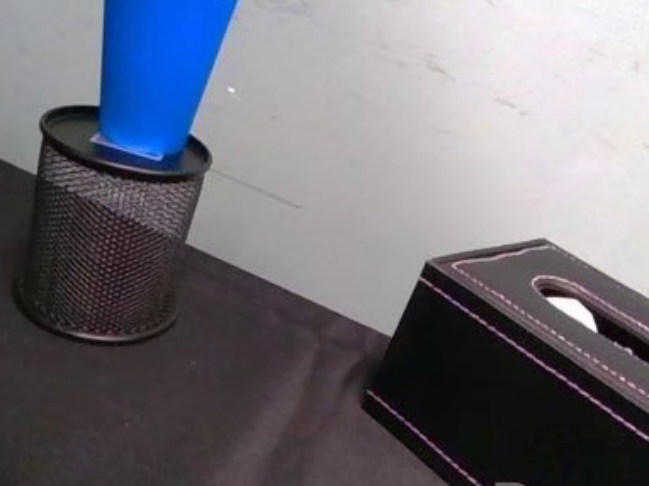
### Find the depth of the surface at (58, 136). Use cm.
31.3

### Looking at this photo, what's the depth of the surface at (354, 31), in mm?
647

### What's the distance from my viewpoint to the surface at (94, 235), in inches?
12.4

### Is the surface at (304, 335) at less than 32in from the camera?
Yes.

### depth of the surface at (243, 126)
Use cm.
71.4

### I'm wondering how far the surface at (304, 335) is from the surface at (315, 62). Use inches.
13.7

